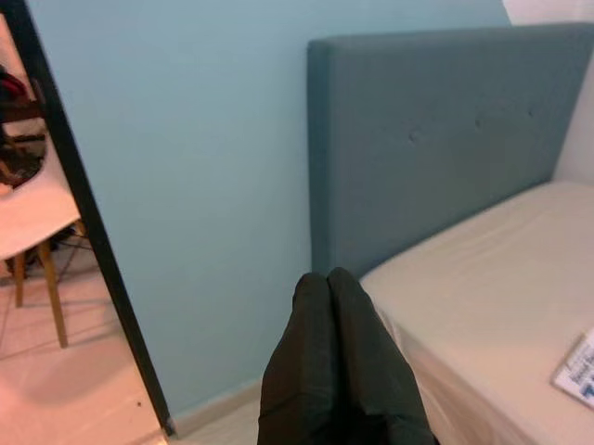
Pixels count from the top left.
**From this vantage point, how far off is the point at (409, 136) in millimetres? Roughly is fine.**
804

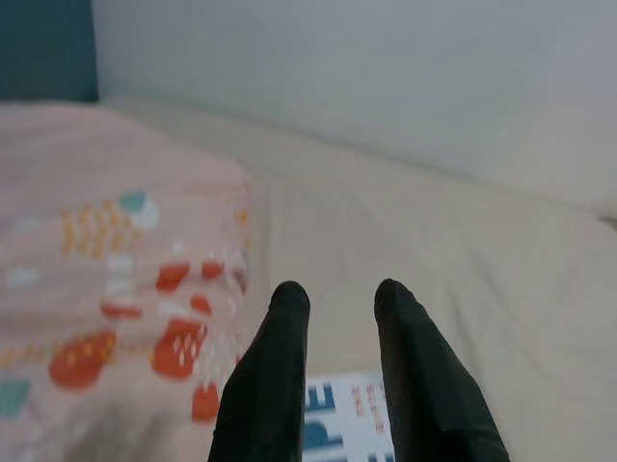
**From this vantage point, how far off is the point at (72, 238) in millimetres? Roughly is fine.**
294

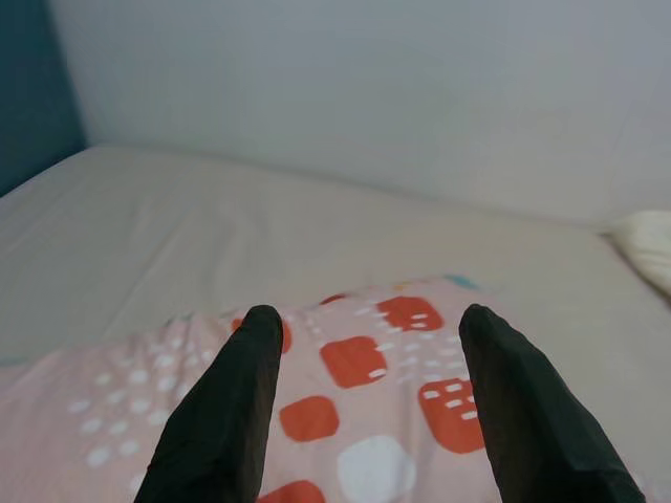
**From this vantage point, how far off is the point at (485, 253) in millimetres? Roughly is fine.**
838

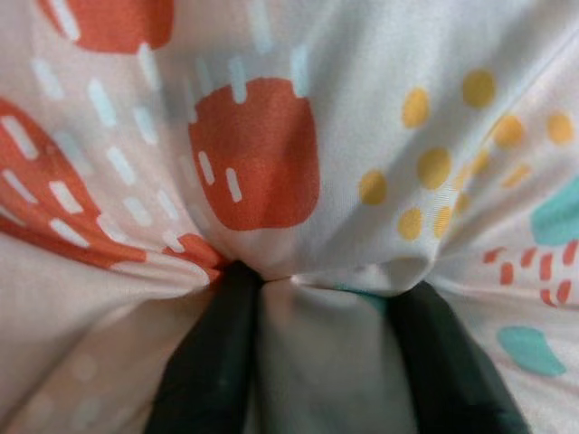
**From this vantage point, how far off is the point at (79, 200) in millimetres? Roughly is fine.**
70

